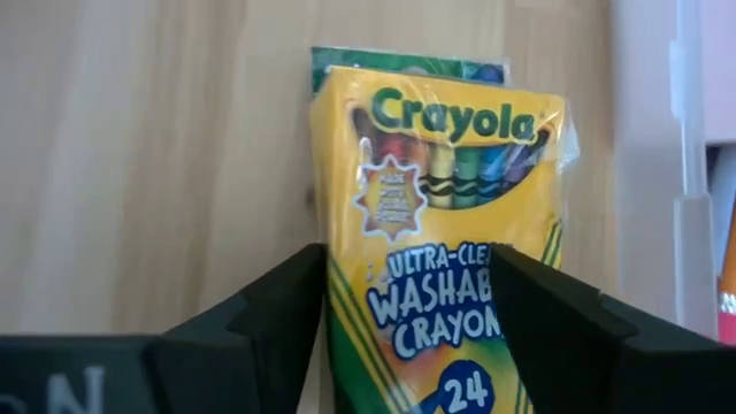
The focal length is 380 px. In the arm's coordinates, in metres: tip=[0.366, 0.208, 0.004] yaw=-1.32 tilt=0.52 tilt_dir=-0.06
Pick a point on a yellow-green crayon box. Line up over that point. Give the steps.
Yellow-green crayon box: pixel (443, 230)
Going straight down, the gripper lands at: (402, 271)
Error right in the image ≈ 0.007 m
Error up in the image ≈ 0.011 m
Image right, in the arm's axes = (cos(yaw), sin(yaw)) = (cos(-1.32), sin(-1.32)) = (0.248, -0.969)
Image up, in the arm's axes = (-sin(yaw), cos(yaw)) = (0.969, 0.248)
Move = error right × image right + error up × image up = 0.007 × (0.248, -0.969) + 0.011 × (0.969, 0.248) = (0.012, -0.004) m
Target = tip + move = (0.366, 0.208) + (0.012, -0.004) = (0.378, 0.204) m
Length of the move = √(0.012² + (-0.004)²) = 0.013 m
Lined up before moving (within 0.02 m)? 0.013 < 0.02, so yes
